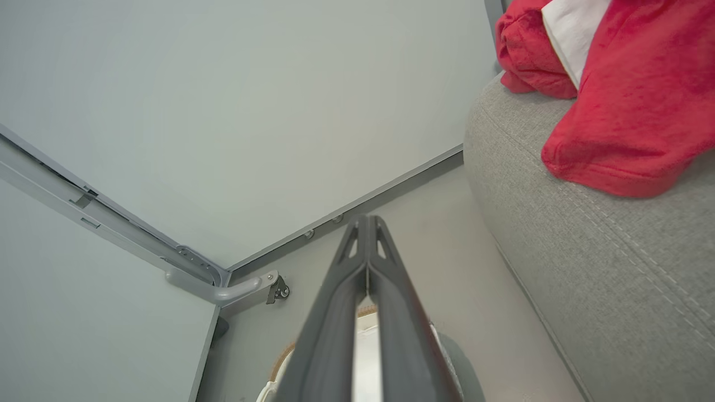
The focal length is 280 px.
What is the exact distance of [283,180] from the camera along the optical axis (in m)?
0.717

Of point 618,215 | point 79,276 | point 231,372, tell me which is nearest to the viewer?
point 618,215

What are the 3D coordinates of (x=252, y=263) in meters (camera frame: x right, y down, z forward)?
(-0.379, 0.233, 0.996)

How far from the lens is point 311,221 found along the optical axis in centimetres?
81.5

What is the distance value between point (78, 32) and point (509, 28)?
68.9cm

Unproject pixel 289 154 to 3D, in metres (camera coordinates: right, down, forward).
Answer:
(-0.164, -0.112, 0.672)

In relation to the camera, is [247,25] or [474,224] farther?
[474,224]

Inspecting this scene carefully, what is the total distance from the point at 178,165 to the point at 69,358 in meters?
0.428

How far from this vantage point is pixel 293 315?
731 millimetres

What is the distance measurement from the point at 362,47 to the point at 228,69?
273 mm

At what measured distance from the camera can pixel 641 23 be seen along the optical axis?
163 mm

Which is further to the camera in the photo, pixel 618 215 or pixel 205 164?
pixel 205 164

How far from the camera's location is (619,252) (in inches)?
6.78

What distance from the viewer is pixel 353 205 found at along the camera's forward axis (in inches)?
31.21

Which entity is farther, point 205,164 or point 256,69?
point 205,164

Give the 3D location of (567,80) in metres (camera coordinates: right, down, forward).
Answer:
(0.179, -0.102, 0.226)

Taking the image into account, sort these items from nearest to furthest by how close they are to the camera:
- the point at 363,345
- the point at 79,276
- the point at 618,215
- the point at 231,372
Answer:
1. the point at 618,215
2. the point at 363,345
3. the point at 79,276
4. the point at 231,372

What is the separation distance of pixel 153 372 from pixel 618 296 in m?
0.796

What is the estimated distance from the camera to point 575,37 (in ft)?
0.657

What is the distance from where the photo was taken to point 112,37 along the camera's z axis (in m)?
0.475

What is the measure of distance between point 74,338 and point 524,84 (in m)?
0.821

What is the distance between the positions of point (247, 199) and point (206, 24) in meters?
0.409

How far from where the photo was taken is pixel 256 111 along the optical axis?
23.61 inches
